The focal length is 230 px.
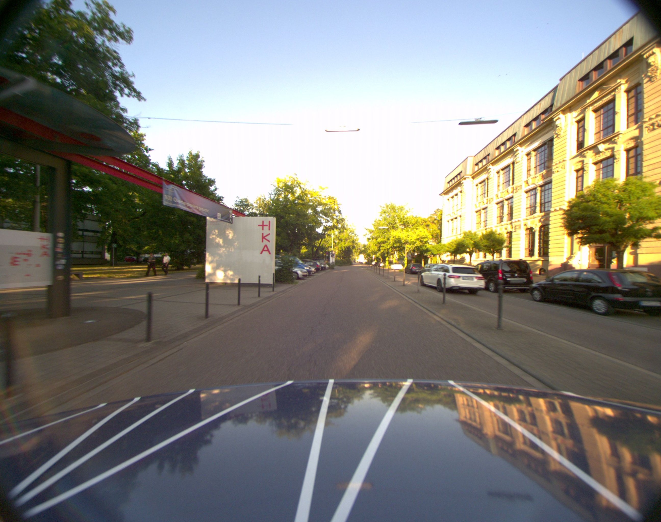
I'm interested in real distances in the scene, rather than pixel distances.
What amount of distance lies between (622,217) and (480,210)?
29.8 m

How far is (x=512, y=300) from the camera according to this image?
33.8ft

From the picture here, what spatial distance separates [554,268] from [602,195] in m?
13.0

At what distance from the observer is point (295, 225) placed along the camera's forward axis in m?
26.8

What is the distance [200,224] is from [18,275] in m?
20.1

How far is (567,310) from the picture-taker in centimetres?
830

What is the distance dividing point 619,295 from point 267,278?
1363 cm

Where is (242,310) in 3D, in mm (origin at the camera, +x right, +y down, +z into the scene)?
(-2954, 1567, 7721)

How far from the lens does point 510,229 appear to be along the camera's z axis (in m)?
30.6

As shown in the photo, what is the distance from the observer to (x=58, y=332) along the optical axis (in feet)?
16.4

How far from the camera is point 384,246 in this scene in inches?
2039

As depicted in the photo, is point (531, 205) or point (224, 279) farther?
point (531, 205)

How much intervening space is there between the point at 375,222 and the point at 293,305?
138ft

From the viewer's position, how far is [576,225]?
13.8 metres

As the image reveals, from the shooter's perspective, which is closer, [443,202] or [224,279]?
[224,279]

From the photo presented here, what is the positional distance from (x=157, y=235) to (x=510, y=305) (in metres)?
30.5

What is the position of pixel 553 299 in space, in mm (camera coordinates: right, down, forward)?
(8475, 1360, 8896)

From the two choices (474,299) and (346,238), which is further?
(346,238)

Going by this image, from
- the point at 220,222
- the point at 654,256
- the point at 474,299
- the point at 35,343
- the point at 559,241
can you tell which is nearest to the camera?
the point at 35,343

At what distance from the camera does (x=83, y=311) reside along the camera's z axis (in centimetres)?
684

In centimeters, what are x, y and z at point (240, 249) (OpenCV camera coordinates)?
(-520, -81, 1320)

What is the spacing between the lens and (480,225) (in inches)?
1582

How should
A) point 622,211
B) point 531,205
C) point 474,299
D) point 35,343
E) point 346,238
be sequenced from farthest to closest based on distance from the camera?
1. point 346,238
2. point 531,205
3. point 622,211
4. point 474,299
5. point 35,343
